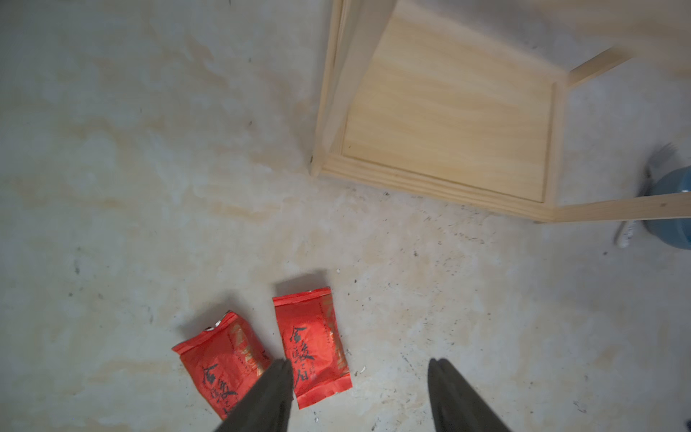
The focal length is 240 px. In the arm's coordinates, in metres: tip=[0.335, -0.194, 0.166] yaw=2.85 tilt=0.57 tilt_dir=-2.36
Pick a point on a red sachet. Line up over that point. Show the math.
Red sachet: pixel (306, 315)
Going straight down, the gripper lands at: (310, 288)
Offset right in the image ≈ -0.005 m
Offset up in the image ≈ -0.022 m
Image right, in the arm's axes = (cos(yaw), sin(yaw)) = (cos(2.85), sin(2.85)) = (-0.958, 0.287)
Image up, in the arm's axes = (-sin(yaw), cos(yaw)) = (-0.287, -0.958)
Move = offset right · image right + offset up · image up = -0.005 · (-0.958, 0.287) + (-0.022) · (-0.287, -0.958) = (0.011, 0.020) m
Target = tip + move = (0.335, -0.194) + (0.011, 0.020) = (0.346, -0.174) m
Distance to move = √(0.011² + 0.020²) = 0.023 m
Lined up before the move (within 0.02 m)? 0.023 ≥ 0.02, so no
